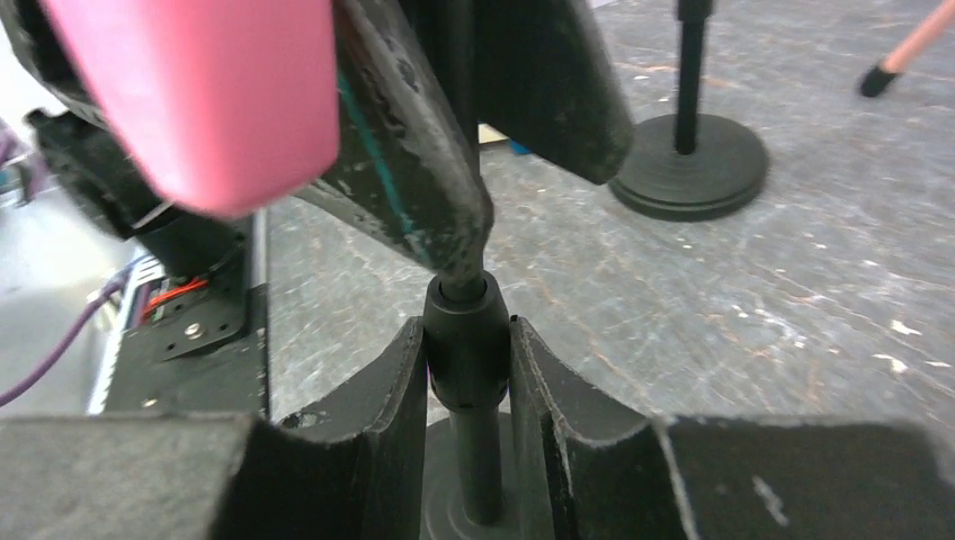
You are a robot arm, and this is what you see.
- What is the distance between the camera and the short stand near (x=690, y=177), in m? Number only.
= 0.340
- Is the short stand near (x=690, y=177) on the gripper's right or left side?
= right
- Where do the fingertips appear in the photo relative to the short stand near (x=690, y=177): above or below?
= below
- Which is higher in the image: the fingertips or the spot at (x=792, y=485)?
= the fingertips
